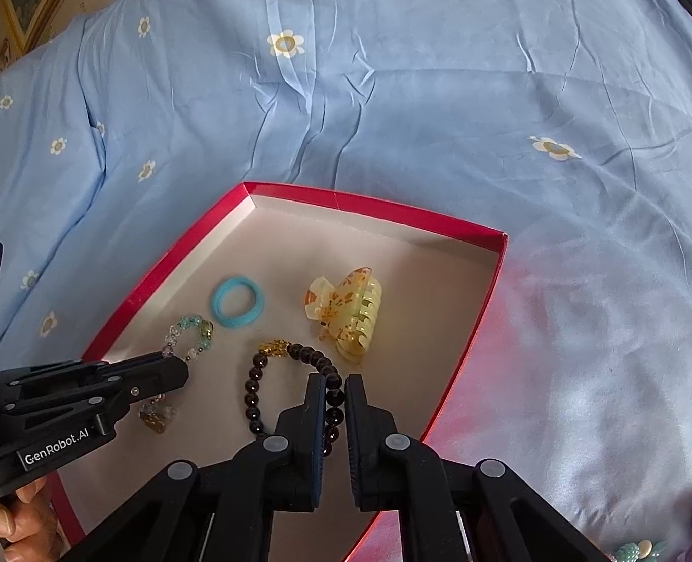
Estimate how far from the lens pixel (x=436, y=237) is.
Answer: It's about 18.1 cm away.
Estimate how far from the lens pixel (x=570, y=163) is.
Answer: It's about 19.5 cm away.
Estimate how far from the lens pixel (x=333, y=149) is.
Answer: It's about 28.2 cm away.
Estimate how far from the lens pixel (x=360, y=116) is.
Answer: It's about 31.4 cm away.
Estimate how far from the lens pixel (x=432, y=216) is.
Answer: It's about 17.3 cm away.
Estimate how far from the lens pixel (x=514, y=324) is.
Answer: It's about 14.3 cm away.
